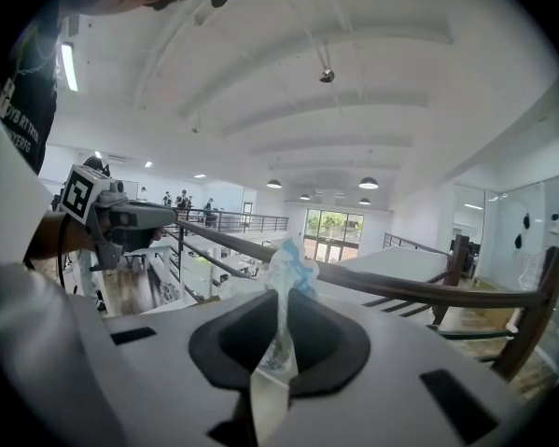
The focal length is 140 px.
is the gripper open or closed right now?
It looks mostly closed, pinching something thin and crumpled.

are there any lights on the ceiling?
yes

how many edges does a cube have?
12

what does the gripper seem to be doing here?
holding up a crumpled plastic-like item

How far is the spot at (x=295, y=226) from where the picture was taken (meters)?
8.03 m

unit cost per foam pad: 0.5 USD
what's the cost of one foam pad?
0.5 USD

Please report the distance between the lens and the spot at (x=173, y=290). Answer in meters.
1.29 m

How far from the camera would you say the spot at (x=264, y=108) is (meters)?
3.10 m

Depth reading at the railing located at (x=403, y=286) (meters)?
0.41 m

